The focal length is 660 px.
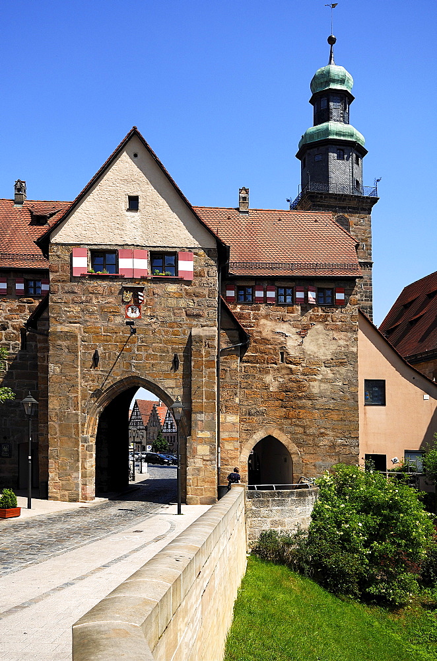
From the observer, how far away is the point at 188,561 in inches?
211

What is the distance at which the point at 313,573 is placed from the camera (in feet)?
60.3

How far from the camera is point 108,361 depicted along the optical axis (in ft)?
63.2

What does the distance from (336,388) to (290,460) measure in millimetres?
3153

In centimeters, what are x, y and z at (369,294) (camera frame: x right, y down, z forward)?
(873, -208, 3803)

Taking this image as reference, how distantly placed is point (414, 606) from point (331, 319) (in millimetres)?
10153

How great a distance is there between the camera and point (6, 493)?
15.6 metres

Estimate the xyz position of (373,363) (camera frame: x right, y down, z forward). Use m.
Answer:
(6.25, 1.32, 26.53)

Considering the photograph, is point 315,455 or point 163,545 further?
point 315,455

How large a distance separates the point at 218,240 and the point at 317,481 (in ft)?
26.8

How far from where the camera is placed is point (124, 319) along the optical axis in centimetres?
1936

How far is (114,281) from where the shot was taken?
1944 cm

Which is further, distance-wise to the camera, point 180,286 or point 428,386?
point 428,386

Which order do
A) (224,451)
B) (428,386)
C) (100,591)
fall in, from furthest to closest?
(428,386) > (224,451) > (100,591)

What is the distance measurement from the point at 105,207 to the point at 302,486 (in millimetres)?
11537

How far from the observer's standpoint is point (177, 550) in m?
5.84

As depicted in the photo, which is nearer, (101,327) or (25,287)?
(101,327)

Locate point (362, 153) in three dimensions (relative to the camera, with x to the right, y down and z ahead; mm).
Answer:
(9004, -11073, 41188)

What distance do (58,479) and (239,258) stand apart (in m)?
11.0

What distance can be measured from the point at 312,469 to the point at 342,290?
22.3 ft

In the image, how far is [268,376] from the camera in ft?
79.8

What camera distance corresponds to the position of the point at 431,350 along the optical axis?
31422 millimetres

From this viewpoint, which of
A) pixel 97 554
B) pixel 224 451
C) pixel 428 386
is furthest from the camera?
pixel 428 386
